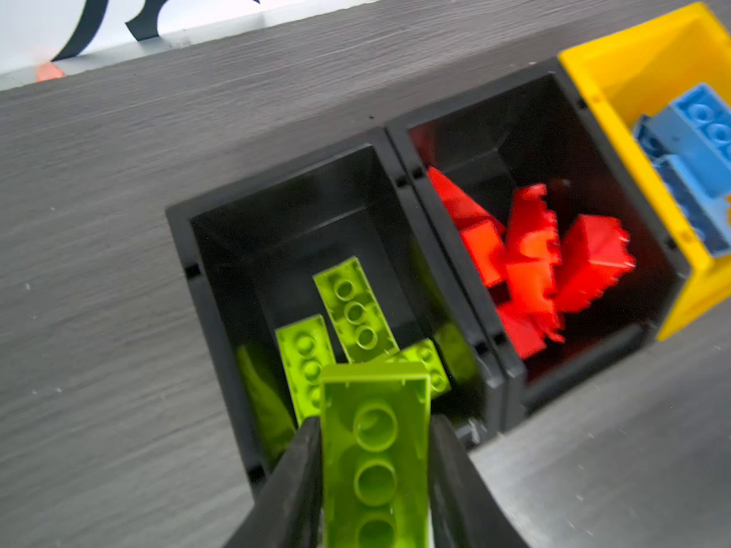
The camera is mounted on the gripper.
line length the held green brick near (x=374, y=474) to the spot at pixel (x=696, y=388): 11.1 inches
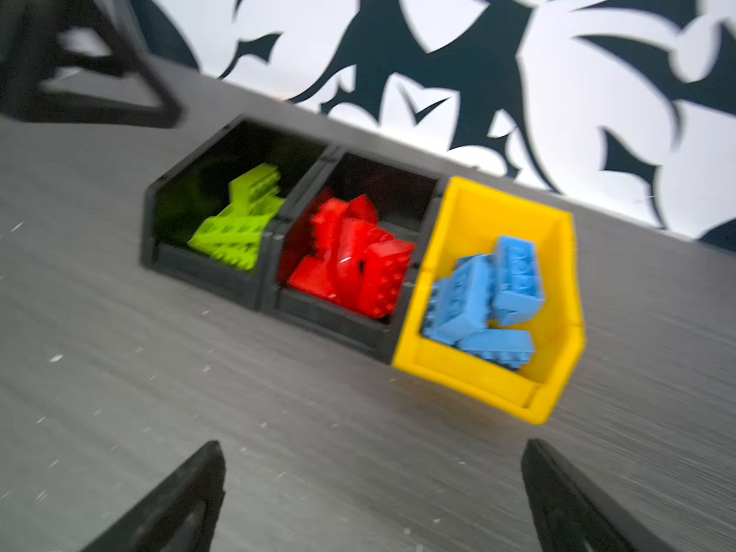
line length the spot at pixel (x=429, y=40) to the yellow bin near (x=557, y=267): 13.3 inches
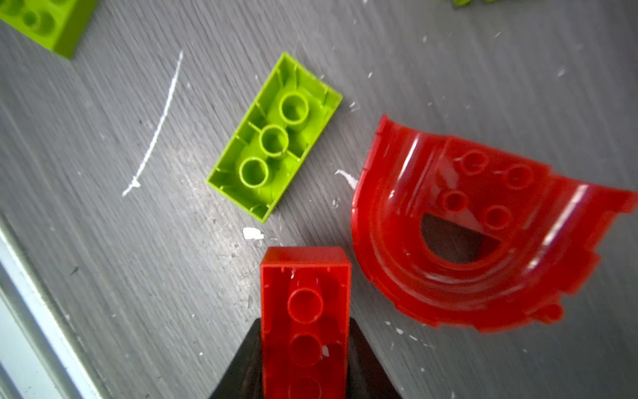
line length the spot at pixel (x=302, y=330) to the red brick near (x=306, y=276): 0.6 inches
